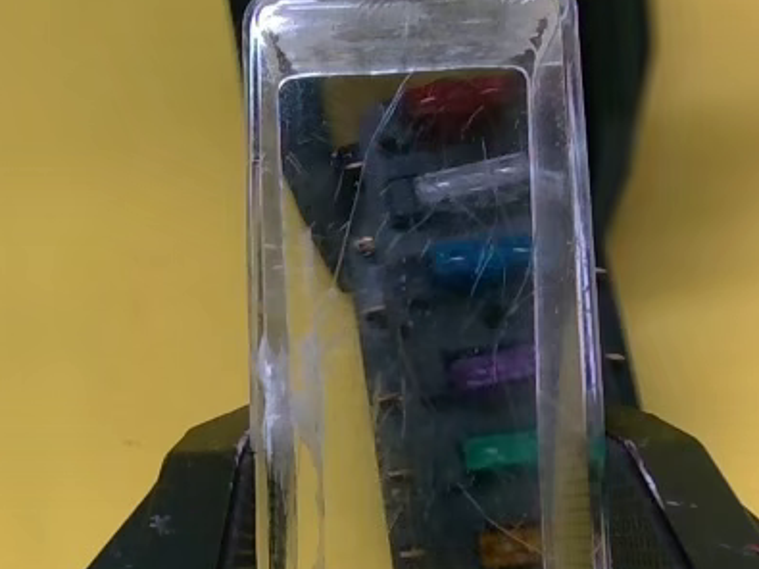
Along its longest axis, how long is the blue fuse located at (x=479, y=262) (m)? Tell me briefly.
Looks like 0.013 metres.
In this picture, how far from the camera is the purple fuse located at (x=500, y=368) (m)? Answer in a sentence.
It's roughly 0.101 metres from the lens.
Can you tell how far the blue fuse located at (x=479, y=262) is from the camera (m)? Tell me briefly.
Maybe 0.102 metres.
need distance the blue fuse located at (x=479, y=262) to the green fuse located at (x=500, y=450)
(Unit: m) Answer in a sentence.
It's about 0.025 metres.
